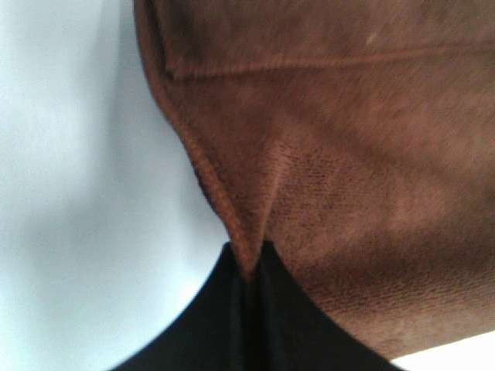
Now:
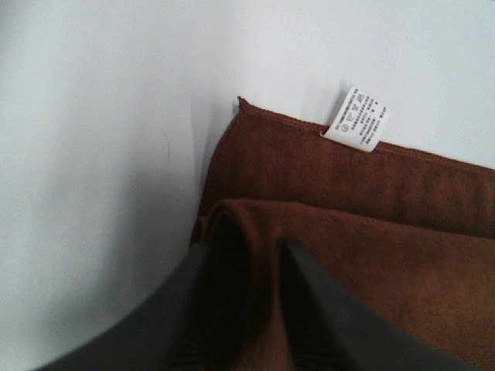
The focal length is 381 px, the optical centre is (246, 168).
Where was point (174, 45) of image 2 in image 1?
out of view
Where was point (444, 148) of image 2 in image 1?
out of view
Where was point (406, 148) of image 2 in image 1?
out of view
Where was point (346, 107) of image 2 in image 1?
out of view
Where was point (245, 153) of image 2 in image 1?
out of view
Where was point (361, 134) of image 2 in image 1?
out of view
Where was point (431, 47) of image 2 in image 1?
out of view
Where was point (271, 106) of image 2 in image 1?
out of view
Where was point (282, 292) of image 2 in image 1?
on the gripper
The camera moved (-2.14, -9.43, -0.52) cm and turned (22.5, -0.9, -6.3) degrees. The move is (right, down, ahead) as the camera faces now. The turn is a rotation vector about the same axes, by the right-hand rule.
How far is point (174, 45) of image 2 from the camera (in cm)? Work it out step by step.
Match in image 1: out of view, so can't triangulate
Depth ~ 17.9 cm
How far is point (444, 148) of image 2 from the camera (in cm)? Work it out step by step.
Match in image 1: out of view, so can't triangulate
Depth ~ 22.0 cm
